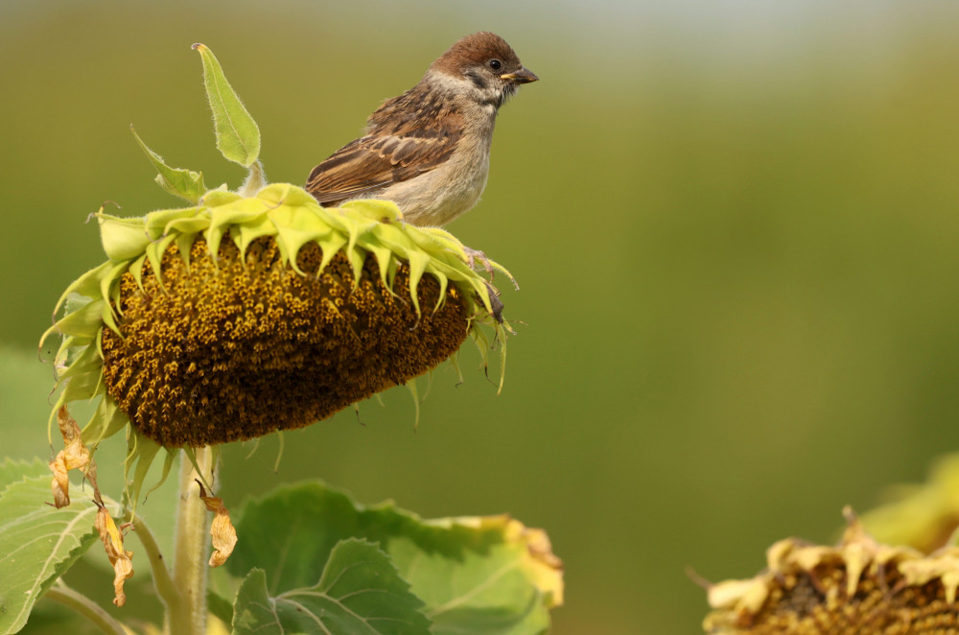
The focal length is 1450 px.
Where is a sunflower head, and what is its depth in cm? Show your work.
Location: (256, 306)
Endpoints: (41, 344), (502, 268)
Size in the image = √((502 - 41)² + (344 - 268)²) = 467 px
Physical size ≈ 15.8 cm
Depth = focal length · physical size / size in the image = 1450 · 15.8 / 467 = 49.1 cm
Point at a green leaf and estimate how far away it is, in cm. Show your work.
Location: (228, 113)
Endpoints: (200, 44), (249, 165)
Size in the image = √((249 - 200)² + (165 - 44)²) = 131 px
Physical size ≈ 4.6 cm
Depth = focal length · physical size / size in the image = 1450 · 4.6 / 131 = 50.9 cm
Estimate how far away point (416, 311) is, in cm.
49.4
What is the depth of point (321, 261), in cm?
48.9
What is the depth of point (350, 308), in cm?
48.9
